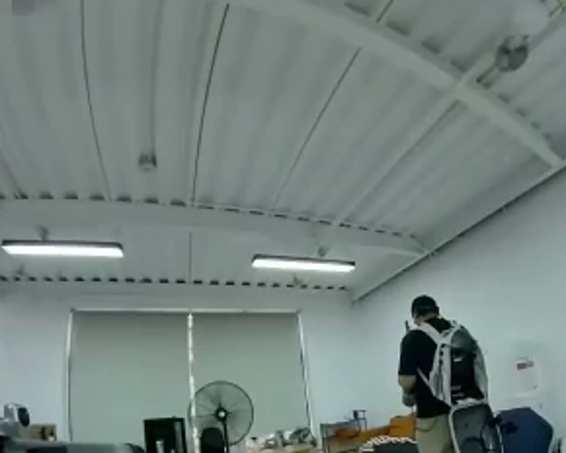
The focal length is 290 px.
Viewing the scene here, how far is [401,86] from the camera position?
183.4cm

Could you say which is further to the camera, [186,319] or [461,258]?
[186,319]

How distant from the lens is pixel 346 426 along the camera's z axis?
3540mm

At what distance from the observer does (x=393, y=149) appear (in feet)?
7.532

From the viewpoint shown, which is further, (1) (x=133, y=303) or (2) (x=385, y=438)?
(1) (x=133, y=303)

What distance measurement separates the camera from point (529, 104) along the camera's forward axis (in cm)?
176.8

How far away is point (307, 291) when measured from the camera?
4858 mm

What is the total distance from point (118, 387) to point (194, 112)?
12.317 ft

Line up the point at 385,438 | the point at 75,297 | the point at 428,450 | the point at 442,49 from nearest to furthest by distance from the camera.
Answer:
1. the point at 428,450
2. the point at 442,49
3. the point at 385,438
4. the point at 75,297

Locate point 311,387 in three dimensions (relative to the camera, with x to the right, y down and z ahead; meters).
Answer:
(0.359, 2.404, 3.997)

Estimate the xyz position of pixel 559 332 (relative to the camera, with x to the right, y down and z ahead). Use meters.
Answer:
(2.387, 0.780, 1.751)

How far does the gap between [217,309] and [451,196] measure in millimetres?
3555

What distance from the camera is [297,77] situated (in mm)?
1817

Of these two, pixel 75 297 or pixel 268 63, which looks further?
pixel 75 297

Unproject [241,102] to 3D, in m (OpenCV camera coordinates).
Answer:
(-0.278, -0.793, 1.962)

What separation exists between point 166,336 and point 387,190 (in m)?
3.636

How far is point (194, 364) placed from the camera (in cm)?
403.5

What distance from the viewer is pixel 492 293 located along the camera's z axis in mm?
2529

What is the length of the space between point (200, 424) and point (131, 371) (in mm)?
1301

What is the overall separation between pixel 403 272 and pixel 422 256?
546 mm

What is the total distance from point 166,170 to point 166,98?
0.672 meters

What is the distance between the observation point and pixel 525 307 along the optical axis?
6.991ft

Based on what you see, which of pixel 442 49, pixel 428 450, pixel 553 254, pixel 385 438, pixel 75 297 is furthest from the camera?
pixel 75 297
